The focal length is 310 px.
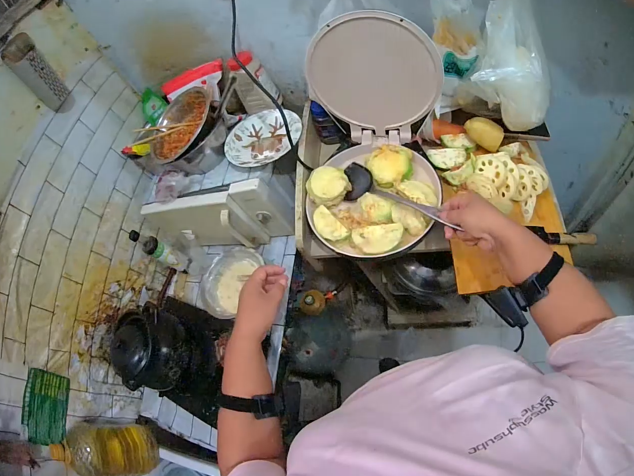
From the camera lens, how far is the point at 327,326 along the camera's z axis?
1.147 m

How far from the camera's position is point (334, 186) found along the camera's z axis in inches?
24.92

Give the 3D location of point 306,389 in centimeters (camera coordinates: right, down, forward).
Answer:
(-4.8, 55.4, 104.9)

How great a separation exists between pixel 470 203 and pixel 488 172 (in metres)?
0.200

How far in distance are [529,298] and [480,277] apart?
0.541 ft

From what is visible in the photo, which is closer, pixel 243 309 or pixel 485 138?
pixel 243 309

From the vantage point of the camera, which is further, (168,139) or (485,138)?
(168,139)

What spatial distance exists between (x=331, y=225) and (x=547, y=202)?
468 mm

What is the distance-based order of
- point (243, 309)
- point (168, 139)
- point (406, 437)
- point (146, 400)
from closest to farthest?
1. point (406, 437)
2. point (243, 309)
3. point (168, 139)
4. point (146, 400)

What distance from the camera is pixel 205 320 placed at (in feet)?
2.569

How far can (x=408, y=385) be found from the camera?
0.356 m

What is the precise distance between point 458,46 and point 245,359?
69.0 centimetres

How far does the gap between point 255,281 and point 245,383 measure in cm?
15.9

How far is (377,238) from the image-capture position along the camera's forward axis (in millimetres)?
566

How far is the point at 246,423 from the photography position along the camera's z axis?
1.204 ft

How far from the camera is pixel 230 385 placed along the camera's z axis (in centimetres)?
40.0

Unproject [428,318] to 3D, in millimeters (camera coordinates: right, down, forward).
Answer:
(487, 350, 1272)

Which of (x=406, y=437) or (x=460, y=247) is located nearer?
(x=406, y=437)

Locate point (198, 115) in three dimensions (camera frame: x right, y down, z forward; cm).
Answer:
(-31.3, -32.1, 72.9)

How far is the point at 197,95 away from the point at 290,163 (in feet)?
1.018

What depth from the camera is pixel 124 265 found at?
2.611 feet

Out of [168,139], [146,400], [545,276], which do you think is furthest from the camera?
[146,400]

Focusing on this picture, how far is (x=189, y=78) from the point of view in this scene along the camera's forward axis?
2.356ft
